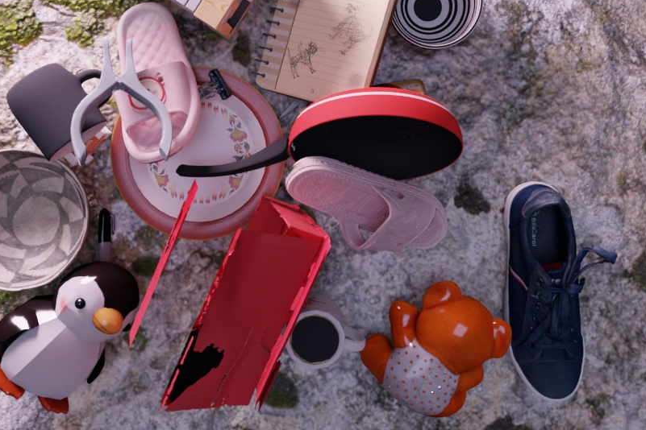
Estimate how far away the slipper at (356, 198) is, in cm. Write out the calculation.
Edges: (285, 183), (445, 235)
True span parallel to the image plane: about 20.9 cm
Span in pixels = sqrt((445 - 285)^2 + (235 - 183)^2) = 168 px
Focal length: about 740 px
Distance from the camera = focal length * true span / span in pixels = 740 * 20.9 / 168 = 92.1 cm
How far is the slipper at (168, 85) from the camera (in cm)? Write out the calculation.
Edges: (140, 3), (169, 154)
True span parallel to the image plane: about 19.4 cm
Span in pixels = sqrt((169 - 140)^2 + (154 - 3)^2) = 154 px
Distance from the camera = focal length * true span / span in pixels = 740 * 19.4 / 154 = 93.2 cm
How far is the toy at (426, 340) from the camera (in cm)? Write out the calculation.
Edges: (471, 297), (394, 397)
True span parallel to the image plane: about 16.7 cm
Span in pixels = sqrt((471 - 394)^2 + (397 - 297)^2) = 126 px
Distance from the camera = focal length * true span / span in pixels = 740 * 16.7 / 126 = 98.1 cm
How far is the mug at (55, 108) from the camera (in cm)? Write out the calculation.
Edges: (12, 114), (100, 72)
True span parallel to the image plane: about 12.0 cm
Span in pixels = sqrt((100 - 12)^2 + (114 - 72)^2) = 98 px
Distance from the camera = focal length * true span / span in pixels = 740 * 12.0 / 98 = 90.6 cm
